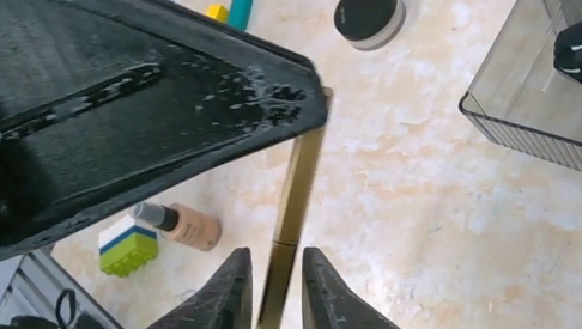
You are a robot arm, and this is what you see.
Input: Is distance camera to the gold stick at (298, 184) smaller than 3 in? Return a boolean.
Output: false
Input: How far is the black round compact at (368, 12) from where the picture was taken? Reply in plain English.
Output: Close to 18.9 in.
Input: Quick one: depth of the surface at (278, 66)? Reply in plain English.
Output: Around 4.2 in.
